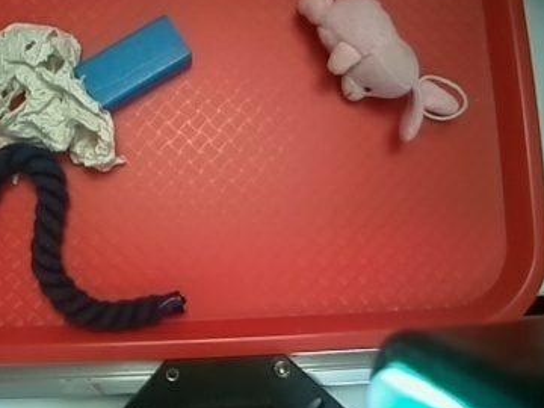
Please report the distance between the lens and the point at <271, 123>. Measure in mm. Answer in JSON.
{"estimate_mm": 292}
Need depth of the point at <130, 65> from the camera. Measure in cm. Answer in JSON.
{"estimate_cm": 26.5}
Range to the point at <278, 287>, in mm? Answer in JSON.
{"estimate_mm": 284}
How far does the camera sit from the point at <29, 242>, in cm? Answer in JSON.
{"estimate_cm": 26.1}
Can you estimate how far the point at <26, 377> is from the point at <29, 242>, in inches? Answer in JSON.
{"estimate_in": 3.0}
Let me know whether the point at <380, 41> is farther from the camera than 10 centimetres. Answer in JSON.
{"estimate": true}
